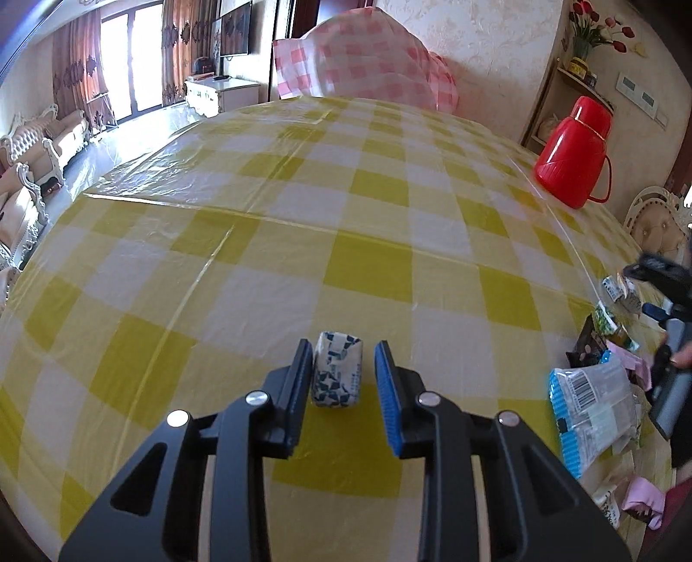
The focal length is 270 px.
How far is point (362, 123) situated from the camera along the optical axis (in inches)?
15.40

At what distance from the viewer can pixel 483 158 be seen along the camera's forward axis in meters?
0.403

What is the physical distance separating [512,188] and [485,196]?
4.12 inches

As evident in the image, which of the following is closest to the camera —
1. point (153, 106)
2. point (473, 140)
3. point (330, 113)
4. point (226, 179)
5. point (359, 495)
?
point (359, 495)

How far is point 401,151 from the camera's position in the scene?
0.330 m

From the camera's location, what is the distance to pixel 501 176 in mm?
362

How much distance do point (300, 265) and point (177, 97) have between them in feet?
16.999

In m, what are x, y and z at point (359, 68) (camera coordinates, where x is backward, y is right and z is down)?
(-0.734, 0.052, -0.783)

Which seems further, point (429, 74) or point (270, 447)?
point (429, 74)

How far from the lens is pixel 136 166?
0.764 ft

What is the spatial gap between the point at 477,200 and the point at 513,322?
17.2cm

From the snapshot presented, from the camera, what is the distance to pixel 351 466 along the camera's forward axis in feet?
0.324

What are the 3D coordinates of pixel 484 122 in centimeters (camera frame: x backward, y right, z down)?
(-90.1, 61.4, -71.8)

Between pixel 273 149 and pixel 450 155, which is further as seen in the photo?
pixel 450 155

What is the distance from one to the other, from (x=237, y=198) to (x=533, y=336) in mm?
263

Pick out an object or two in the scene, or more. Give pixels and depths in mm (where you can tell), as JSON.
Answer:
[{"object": "padded chair", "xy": [658, 225]}, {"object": "red thermos jug", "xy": [571, 151]}, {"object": "yellow checked tablecloth", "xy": [303, 208], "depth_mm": 208}, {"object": "pink checked cover", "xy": [368, 56], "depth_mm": 715}]

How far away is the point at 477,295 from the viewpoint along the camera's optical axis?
17.8 cm

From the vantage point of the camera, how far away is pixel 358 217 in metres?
0.211
